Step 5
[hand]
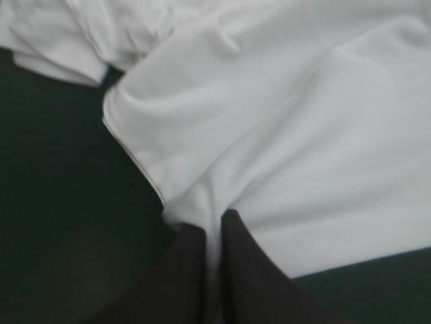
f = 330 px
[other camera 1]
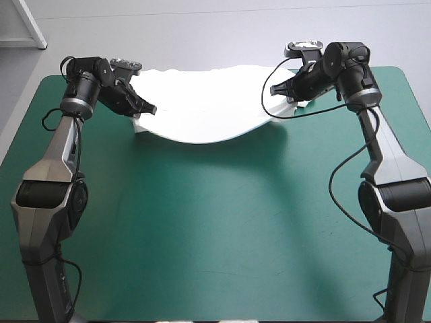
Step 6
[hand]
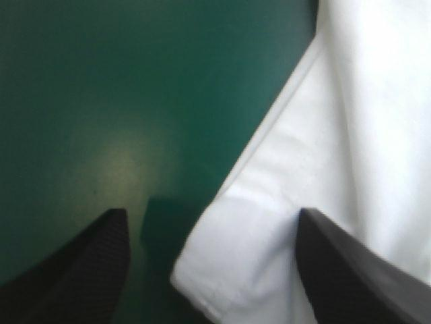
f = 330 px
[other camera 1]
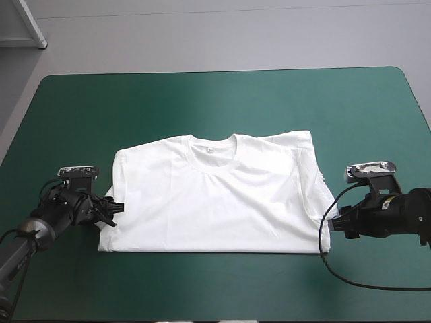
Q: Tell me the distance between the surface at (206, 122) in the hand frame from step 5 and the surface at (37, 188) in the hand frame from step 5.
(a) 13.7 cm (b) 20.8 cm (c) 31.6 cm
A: (a) 13.7 cm
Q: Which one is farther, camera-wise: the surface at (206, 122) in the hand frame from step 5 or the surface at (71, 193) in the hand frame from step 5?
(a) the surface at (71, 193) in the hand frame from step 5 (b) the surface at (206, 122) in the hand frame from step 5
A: (a) the surface at (71, 193) in the hand frame from step 5
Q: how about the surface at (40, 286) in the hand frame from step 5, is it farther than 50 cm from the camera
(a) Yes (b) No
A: (b) No
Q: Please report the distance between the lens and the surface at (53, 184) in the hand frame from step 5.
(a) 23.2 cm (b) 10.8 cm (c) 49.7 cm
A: (a) 23.2 cm
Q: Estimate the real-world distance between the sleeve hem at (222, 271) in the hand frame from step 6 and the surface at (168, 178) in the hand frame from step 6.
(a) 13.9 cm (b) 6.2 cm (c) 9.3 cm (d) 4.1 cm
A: (d) 4.1 cm
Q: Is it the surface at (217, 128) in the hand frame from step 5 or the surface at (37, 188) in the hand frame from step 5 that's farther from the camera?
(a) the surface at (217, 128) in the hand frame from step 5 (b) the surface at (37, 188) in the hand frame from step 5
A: (b) the surface at (37, 188) in the hand frame from step 5
